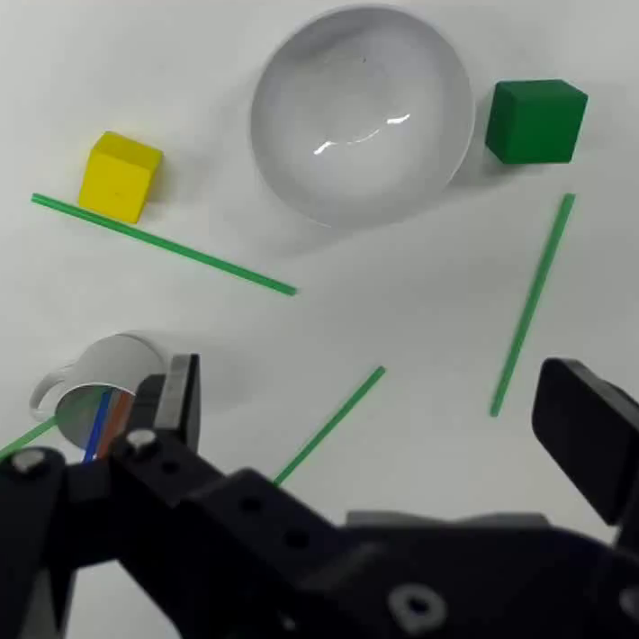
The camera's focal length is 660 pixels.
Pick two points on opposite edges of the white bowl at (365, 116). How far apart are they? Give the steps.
Actual size ~ 14.6 cm
Edge pixels: (272, 188), (450, 46)
Apparent size = sqrt((450 - 272)**2 + (188 - 46)**2) = 228 px
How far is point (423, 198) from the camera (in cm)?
47.5
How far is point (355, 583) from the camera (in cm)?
7.5
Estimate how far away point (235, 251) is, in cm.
57.7
